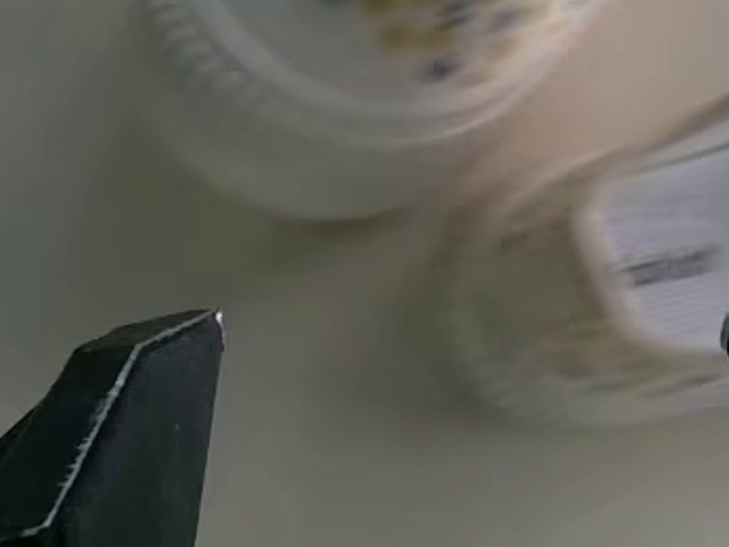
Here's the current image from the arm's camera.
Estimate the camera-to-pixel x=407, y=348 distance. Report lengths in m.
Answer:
0.184
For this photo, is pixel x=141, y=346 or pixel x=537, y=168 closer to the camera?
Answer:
pixel x=141, y=346
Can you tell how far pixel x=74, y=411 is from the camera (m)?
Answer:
0.070
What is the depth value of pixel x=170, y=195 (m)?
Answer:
0.186
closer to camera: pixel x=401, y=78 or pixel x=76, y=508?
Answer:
pixel x=76, y=508
